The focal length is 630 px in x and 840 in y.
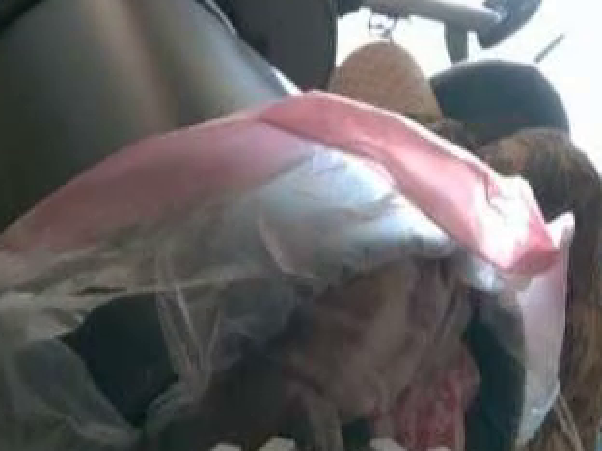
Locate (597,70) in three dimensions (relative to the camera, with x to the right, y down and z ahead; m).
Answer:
(1.533, -0.605, 3.271)

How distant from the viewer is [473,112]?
1210 millimetres

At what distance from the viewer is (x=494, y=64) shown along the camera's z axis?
1253 millimetres

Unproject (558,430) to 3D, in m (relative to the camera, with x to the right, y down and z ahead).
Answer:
(0.241, 0.145, 0.592)

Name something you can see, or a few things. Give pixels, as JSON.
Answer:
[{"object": "bin", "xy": [80, 81]}]

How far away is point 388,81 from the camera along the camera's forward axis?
3.866 feet

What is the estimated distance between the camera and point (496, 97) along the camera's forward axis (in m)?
1.209

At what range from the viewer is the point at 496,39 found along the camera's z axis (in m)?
2.218

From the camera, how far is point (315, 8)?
2.098 metres

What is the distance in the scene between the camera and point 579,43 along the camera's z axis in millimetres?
3176

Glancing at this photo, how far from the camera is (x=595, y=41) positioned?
3.222m
